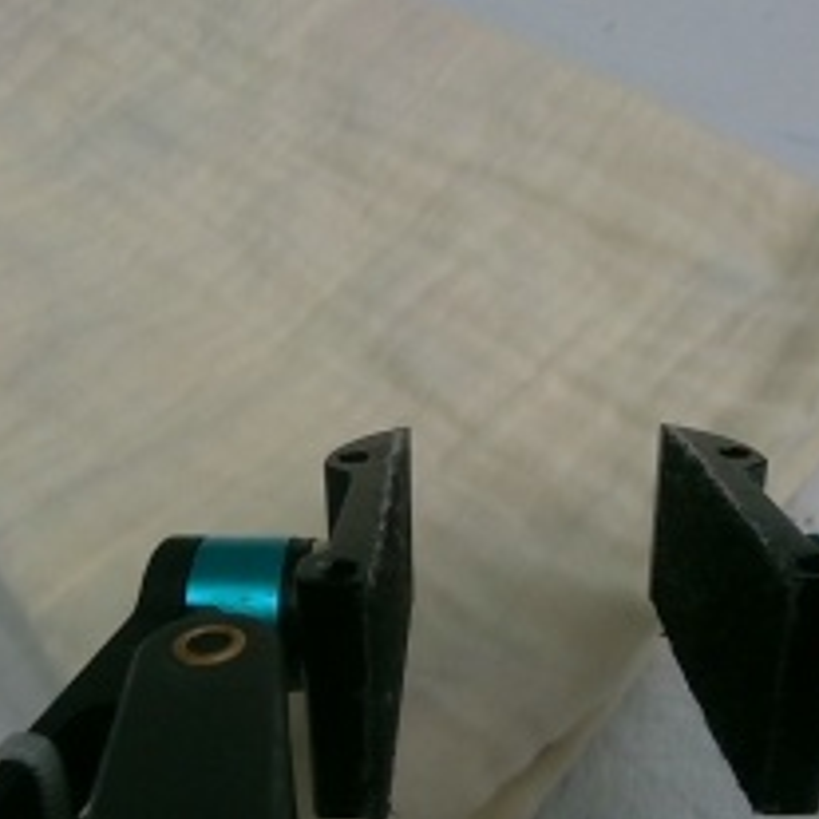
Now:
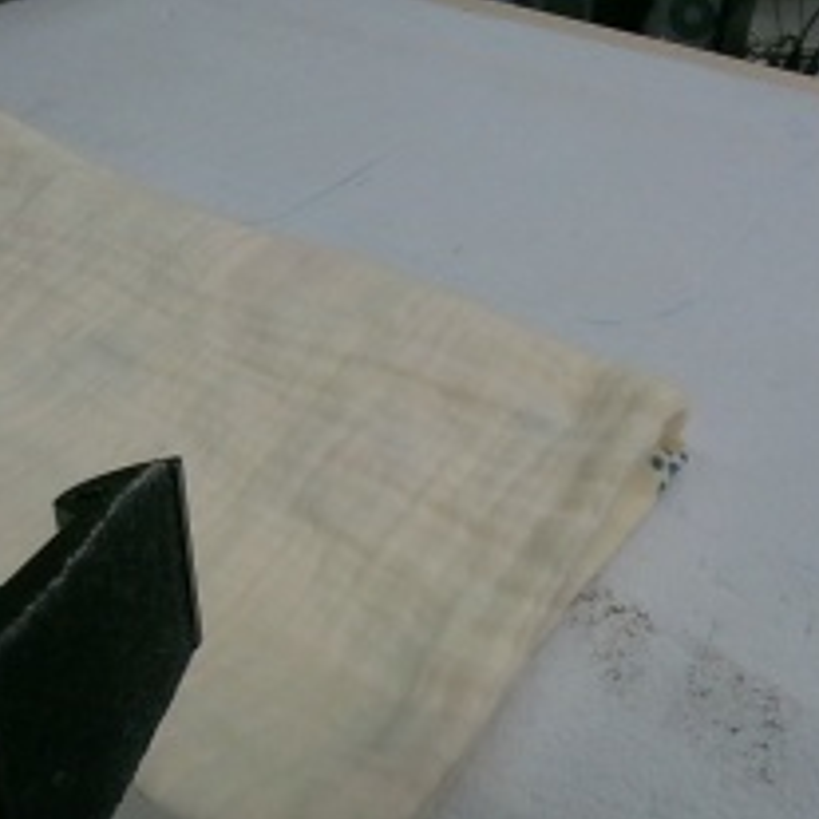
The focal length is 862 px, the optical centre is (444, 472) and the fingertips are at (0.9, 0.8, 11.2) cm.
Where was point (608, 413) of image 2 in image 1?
out of view
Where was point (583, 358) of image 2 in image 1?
[796, 187]
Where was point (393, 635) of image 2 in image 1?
[492, 541]
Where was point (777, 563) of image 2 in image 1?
out of view
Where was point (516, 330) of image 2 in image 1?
[700, 142]
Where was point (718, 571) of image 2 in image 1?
out of view
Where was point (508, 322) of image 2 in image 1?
[693, 129]
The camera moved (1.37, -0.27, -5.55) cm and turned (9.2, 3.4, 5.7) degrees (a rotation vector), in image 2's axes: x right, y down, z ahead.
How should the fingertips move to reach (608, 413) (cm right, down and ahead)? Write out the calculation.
In image 1: out of view, so can't triangulate
Estimated depth ≈ 21.3 cm
Right of the camera = (x - centre x) × depth / focal length = (608 - 444) × 21.3 / 862 = 4.1 cm
Down from the camera = (y - centre y) × depth / focal length = (413 - 472) × 21.3 / 862 = -1.5 cm
From the fingertips = (right, down, depth) - fingertips = (4.1, -1.5, 21.3) - (0.9, 0.8, 11.2) = (3.2, -2.3, 10.1) cm
Between the fingers? no
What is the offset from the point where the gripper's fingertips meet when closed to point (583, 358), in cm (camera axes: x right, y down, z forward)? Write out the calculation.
In image 1: (796, 187)
Lens distortion: small
Corrected for the turn = (796, 187) rotated by (-9.2, -3.4, -5.7) degrees = (703, 309)
Disparity in x = 703 - 583 = 120 px
Pixels from centre = 703 - 444 = 259 px
Depth = (focal length × move right - pixels from centre × move ahead) / disparity = (862 × 1.37 - 259 × (-5.55)) / 120 = (1180.94 - (-1437.45)) / 120 = 2618.39 / 120 = 21.8 cm
Right of the camera = (x - centre x) × depth / focal length = (583 - 444) × 21.8 / 862 = 3.5 cm
Down from the camera = (y - centre y) × depth / focal length = (358 - 472) × 21.8 / 862 = -2.9 cm
From the fingertips = (right, down, depth) - fingertips = (3.5, -2.9, 21.8) - (0.9, 0.8, 11.2) = (2.6, -3.7, 10.6) cm
Between the fingers? no
